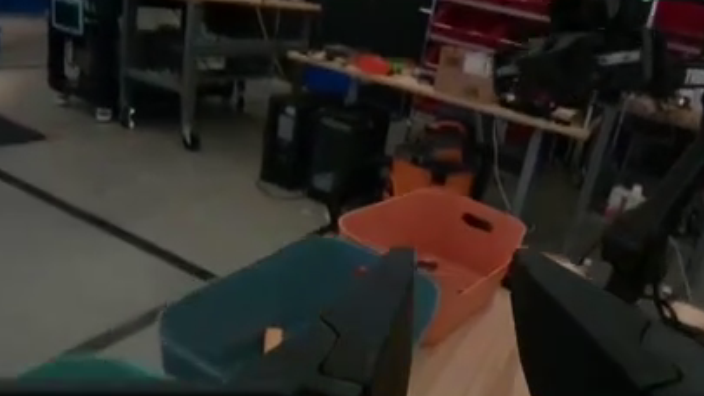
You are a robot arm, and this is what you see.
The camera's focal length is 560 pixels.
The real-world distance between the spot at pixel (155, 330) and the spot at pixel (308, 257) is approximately 1.5 m.
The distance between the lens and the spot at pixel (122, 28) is 3.8 m.
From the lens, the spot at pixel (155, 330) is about 2.0 m away.
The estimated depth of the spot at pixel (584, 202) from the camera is 2.6 m.
